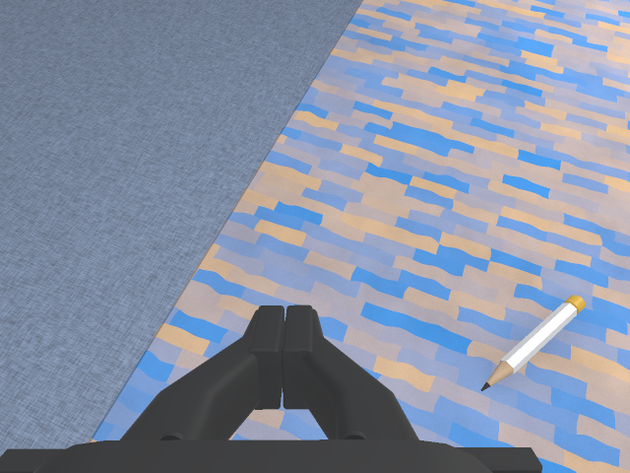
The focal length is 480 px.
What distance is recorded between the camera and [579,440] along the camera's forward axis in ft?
0.861

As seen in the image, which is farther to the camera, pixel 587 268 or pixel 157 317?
pixel 157 317

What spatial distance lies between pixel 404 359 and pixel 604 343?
0.408 feet

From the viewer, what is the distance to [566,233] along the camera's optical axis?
34.0 centimetres

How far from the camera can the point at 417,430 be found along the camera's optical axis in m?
0.261

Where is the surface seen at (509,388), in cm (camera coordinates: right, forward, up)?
(11.1, 27.6, -8.7)

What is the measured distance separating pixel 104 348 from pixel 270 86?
0.828 metres

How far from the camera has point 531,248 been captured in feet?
1.085

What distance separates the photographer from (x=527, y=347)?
0.281 meters

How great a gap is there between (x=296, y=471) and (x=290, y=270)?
236 mm

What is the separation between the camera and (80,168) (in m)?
1.159

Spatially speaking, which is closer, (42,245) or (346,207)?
(346,207)

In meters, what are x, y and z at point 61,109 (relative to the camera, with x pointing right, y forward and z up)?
(-0.677, 1.268, 0.338)

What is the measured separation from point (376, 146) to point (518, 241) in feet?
0.413

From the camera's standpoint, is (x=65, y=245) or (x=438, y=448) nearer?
(x=438, y=448)

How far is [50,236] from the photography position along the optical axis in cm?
105.0

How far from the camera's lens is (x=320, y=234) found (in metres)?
0.328
